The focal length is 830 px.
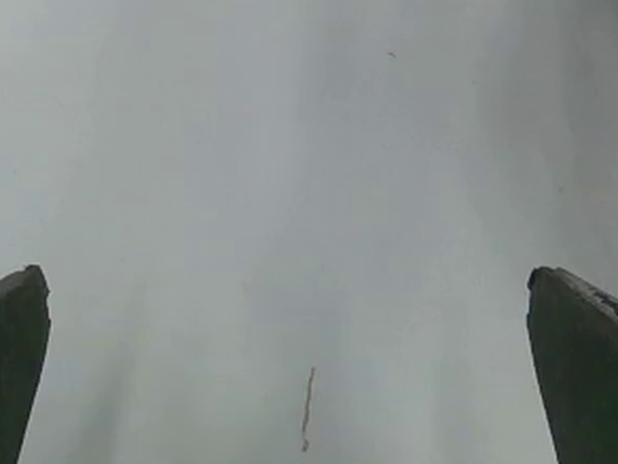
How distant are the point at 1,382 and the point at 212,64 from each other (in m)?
0.218

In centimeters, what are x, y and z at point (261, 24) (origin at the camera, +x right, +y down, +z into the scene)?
(-2.0, -8.6, 34.0)

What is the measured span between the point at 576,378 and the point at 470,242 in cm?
14.8

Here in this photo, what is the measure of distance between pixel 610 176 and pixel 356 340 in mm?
108

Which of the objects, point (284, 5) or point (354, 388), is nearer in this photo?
point (354, 388)

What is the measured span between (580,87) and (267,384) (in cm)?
16.4

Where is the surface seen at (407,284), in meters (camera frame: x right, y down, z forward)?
(0.031, 0.017, 0.265)

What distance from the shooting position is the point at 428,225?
278 millimetres

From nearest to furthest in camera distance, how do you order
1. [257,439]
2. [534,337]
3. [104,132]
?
1. [534,337]
2. [257,439]
3. [104,132]

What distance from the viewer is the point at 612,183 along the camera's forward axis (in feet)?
0.931

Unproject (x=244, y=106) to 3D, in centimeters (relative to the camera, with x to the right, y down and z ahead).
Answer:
(-2.5, -4.8, 31.3)

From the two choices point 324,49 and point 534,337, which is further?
point 324,49

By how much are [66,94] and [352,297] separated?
0.478ft

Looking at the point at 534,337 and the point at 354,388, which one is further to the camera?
the point at 354,388

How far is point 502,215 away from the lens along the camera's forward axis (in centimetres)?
27.9

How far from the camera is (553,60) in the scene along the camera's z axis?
31.8cm

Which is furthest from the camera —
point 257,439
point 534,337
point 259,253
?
point 259,253

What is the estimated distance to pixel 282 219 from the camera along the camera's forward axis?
283 millimetres

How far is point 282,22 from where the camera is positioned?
13.38 inches

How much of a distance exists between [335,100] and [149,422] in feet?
0.455

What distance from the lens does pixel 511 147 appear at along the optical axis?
0.295 metres

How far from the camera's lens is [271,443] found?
0.779ft

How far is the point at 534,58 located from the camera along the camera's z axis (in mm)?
320
